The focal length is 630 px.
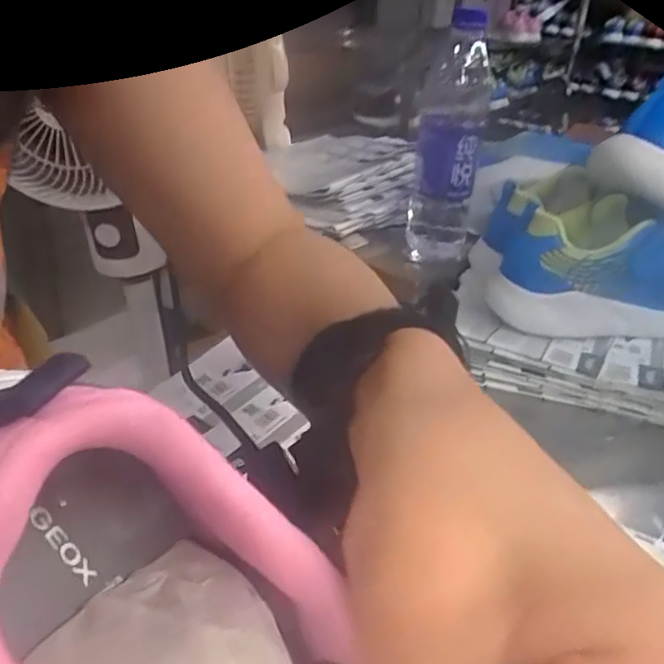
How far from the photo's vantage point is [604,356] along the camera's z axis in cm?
51.1

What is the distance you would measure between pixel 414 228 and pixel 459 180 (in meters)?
0.07

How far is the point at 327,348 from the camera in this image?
8.61 inches

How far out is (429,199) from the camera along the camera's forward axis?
2.067ft

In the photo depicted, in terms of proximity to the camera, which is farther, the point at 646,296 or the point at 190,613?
the point at 646,296

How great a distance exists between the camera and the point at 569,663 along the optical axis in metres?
0.11

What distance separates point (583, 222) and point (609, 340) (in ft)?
0.36

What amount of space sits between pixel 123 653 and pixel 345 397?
0.316 feet

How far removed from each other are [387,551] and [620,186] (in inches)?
20.26

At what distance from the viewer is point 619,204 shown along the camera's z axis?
0.54m

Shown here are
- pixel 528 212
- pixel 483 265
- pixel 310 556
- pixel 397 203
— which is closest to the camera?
pixel 310 556

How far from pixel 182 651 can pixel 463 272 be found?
1.822 ft

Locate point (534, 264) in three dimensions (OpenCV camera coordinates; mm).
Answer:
(167, -56, 521)

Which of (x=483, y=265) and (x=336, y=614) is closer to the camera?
(x=336, y=614)

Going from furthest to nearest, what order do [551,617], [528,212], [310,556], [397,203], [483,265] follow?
[397,203], [483,265], [528,212], [310,556], [551,617]

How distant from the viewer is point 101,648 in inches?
5.40

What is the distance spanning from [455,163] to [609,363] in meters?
0.24

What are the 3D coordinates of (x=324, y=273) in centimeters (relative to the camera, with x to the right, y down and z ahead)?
(-0.3, -2.7, 29.4)

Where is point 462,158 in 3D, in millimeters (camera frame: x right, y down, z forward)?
(125, -166, 603)

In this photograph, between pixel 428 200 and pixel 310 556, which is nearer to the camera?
pixel 310 556

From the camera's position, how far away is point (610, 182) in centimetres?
55.3

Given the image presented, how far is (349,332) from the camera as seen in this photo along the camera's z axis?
218 mm

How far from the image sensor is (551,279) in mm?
515
